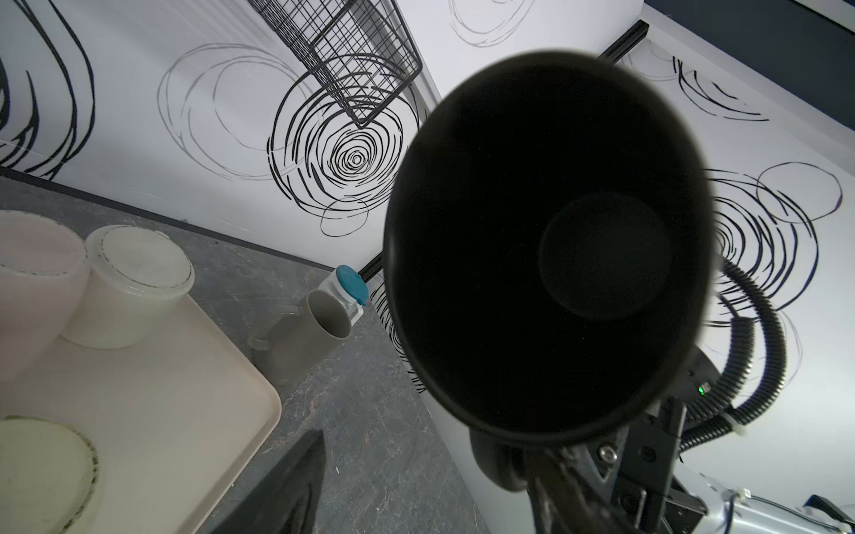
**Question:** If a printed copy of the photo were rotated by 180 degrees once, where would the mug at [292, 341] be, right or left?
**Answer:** right

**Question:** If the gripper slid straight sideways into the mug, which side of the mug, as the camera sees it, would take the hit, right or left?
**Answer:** right

